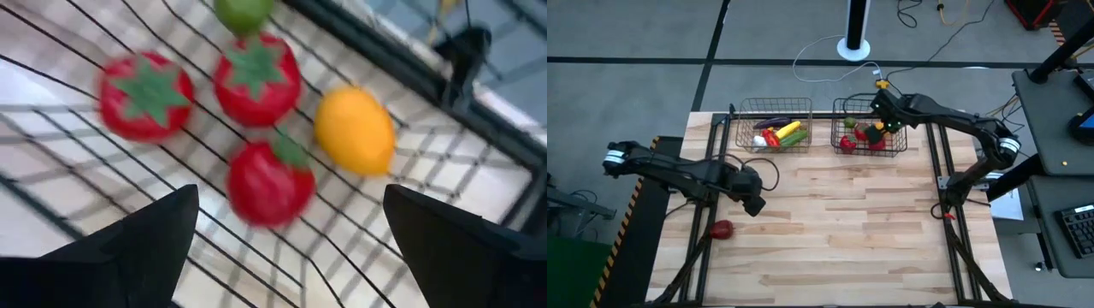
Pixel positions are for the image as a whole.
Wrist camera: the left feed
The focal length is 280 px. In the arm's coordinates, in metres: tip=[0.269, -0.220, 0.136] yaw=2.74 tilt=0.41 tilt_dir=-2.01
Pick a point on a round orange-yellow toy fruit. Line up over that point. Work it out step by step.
Round orange-yellow toy fruit: at (355, 131)
Spot straight below the gripper: (285, 184)
Gap right in the image ~ 0.050 m
Gap up in the image ~ 0.038 m
Image right, in the arm's axes = (cos(yaw), sin(yaw)) = (cos(2.74), sin(2.74)) = (-0.920, 0.391)
Image up, in the arm's axes = (-sin(yaw), cos(yaw)) = (-0.391, -0.920)
Move = gap right * image right + gap up * image up = 0.050 * (-0.920, 0.391) + 0.038 * (-0.391, -0.920) = (-0.061, -0.015) m
Target = tip + move = (0.269, -0.220) + (-0.061, -0.015) = (0.208, -0.235) m
Length of the move = sqrt((-0.061)**2 + (-0.015)**2) = 0.063 m
Already lined up (within 0.02 m)? 0.063 >= 0.02, so no
